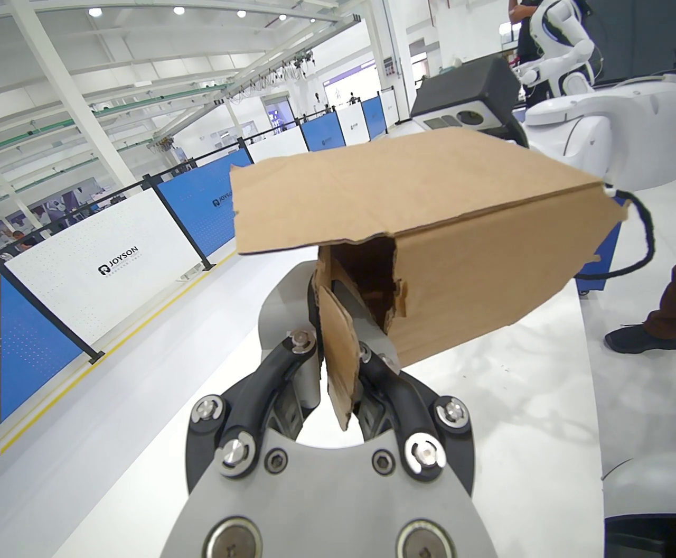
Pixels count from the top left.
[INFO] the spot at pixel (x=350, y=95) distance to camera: 5.68 m
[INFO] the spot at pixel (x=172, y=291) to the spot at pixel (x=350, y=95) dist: 5.78 m
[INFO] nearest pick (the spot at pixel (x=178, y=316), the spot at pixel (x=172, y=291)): The spot at pixel (x=178, y=316)
